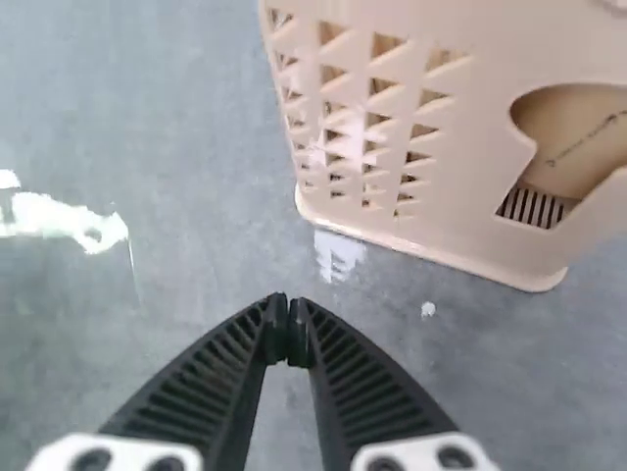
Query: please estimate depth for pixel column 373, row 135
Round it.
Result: roughly 16 centimeters
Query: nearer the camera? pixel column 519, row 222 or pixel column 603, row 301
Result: pixel column 519, row 222
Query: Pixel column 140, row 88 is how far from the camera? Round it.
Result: roughly 29 centimeters
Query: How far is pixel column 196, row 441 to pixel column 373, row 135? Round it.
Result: roughly 11 centimeters
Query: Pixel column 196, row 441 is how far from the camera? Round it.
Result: roughly 8 centimeters
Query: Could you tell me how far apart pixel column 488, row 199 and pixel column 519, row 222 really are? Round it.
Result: roughly 2 centimeters
